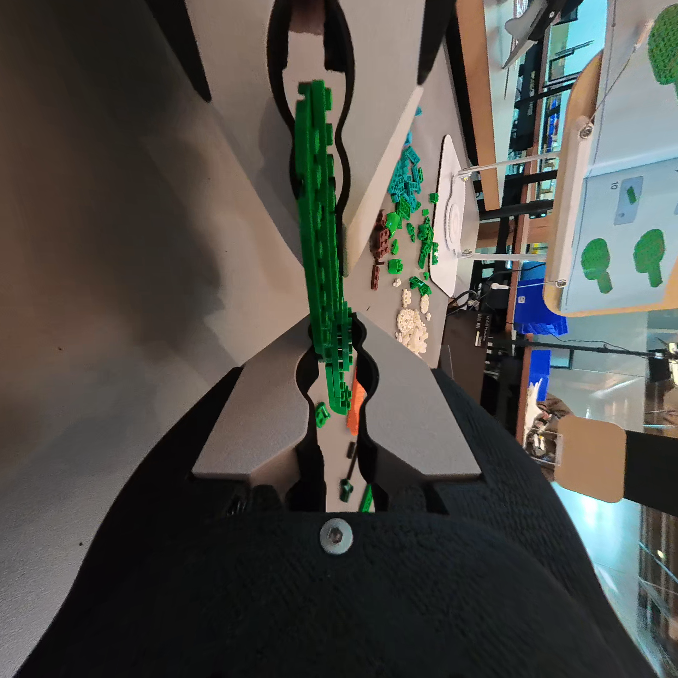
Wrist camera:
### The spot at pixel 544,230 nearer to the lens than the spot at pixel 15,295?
No

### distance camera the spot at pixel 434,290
Roughly 0.456 m.

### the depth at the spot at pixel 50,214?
Approximately 0.094 m.

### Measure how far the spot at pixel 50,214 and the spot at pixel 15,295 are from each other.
That's roughly 0.028 m.

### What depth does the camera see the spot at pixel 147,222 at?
The depth is 0.117 m.

